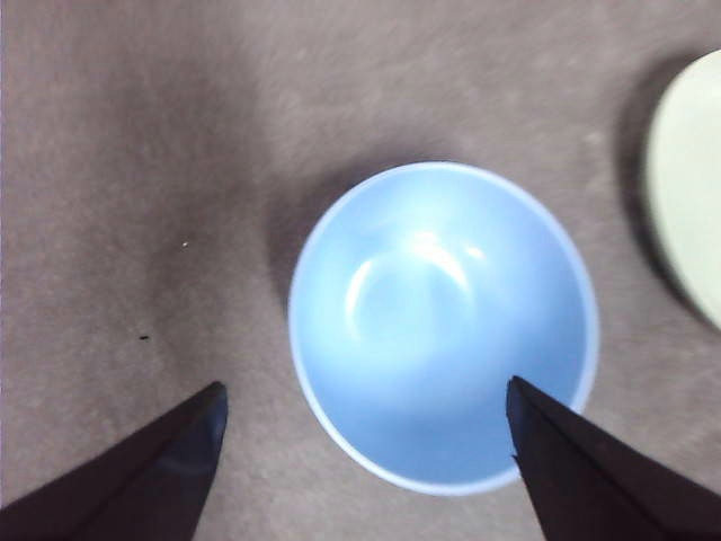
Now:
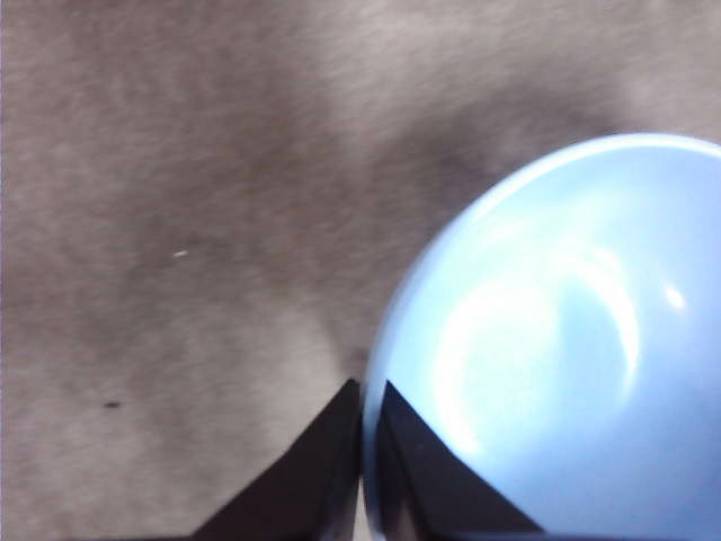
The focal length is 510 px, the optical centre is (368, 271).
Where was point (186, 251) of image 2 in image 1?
[189, 242]
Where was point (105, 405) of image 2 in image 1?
[139, 337]
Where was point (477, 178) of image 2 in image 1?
hidden
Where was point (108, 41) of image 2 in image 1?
[142, 125]
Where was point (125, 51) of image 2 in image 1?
[152, 130]
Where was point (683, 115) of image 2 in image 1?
[493, 154]
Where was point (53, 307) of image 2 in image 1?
[108, 277]
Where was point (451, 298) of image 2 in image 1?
[351, 261]
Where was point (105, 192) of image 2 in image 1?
[140, 209]
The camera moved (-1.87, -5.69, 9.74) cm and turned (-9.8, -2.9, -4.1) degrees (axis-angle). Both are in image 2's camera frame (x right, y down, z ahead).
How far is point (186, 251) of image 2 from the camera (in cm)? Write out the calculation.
In image 1: (189, 242)
Lens distortion: small
With the camera's turn undone = (189, 242) rotated by (9.8, 2.9, 4.1) degrees = (219, 142)
Disparity in y = 142 − 251 = -109 px
Pixels from centre = 142 − 271 = -129 px
Depth = (focal length × move down − pixels from centre × move ahead) ÷ disparity = (510 × (-5.69) − (-129) × 9.74) ÷ (-109) = (-2901.9 − (-1256.46)) ÷ (-109) = -1645.44 ÷ (-109) = 15.1 cm
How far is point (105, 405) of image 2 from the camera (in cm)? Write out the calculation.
In image 1: (139, 337)
Lens distortion: small
With the camera's turn undone = (139, 337) rotated by (9.8, 2.9, 4.1) degrees = (169, 234)
Disparity in y = 234 − 405 = -171 px
Pixels from centre = 234 − 271 = -37 px
Depth = (focal length × move down − pixels from centre × move ahead) ÷ disparity = (510 × (-5.69) − (-37) × 9.74) ÷ (-171) = (-2901.9 − (-360.38)) ÷ (-171) = -2541.52 ÷ (-171) = 14.9 cm
